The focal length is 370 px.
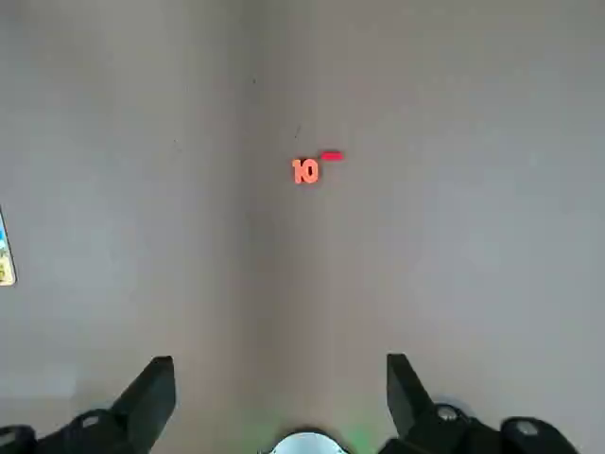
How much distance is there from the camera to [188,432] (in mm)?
705

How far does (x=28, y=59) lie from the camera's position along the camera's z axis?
21.65 inches

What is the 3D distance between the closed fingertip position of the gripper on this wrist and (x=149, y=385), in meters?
0.06

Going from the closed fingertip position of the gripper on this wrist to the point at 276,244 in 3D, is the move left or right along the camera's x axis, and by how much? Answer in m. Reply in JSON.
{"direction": "left", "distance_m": 0.037}

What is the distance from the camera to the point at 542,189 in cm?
57.6

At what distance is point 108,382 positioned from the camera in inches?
26.88

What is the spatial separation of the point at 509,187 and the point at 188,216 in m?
0.52

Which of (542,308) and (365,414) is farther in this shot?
(365,414)

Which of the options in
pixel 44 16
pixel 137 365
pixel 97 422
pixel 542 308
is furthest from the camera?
pixel 137 365

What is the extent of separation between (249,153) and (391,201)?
240 millimetres

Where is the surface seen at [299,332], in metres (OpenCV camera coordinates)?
(-0.008, 0.184, 0.647)

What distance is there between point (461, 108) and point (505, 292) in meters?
0.32

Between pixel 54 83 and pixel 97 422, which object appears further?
pixel 54 83

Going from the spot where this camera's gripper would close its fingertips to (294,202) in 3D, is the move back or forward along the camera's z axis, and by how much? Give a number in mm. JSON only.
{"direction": "forward", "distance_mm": 438}

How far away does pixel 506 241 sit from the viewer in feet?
1.96

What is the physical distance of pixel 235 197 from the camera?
1.949 feet

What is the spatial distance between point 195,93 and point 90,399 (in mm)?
602

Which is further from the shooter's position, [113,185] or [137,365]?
[137,365]

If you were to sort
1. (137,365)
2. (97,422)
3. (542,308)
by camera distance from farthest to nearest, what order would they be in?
(137,365), (542,308), (97,422)

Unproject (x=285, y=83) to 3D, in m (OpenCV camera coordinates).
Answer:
(-0.028, -0.219, 0.551)

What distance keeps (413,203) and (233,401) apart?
0.49m

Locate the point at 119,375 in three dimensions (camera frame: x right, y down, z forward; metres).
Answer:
(-0.344, 0.273, 0.678)

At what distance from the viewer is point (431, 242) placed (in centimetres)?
60.2

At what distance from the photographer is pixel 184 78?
552 mm

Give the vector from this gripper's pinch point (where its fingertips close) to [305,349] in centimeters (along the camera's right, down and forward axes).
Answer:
(1.2, 16.2, 49.9)

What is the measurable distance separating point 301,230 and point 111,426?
1.681 ft

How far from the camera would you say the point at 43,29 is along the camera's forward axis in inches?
21.25
